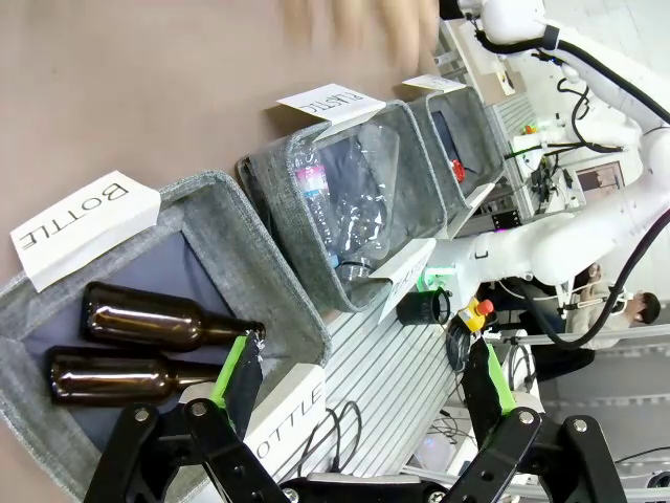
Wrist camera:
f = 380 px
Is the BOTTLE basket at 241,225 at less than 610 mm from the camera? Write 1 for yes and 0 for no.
1
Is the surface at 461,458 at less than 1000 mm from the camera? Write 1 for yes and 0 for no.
1
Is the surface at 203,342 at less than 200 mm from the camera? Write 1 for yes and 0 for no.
0
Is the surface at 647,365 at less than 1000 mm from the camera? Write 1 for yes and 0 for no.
0
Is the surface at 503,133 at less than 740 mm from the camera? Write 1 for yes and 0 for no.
0
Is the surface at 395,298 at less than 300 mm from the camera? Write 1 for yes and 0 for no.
0
